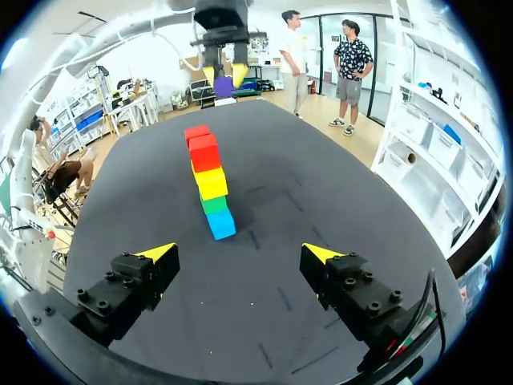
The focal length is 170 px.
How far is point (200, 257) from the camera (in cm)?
20.1
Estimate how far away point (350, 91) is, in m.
1.484
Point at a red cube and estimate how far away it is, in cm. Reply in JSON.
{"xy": [203, 150], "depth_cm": 17.0}
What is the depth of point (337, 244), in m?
0.194
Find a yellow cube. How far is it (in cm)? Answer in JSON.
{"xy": [212, 186], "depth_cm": 18.3}
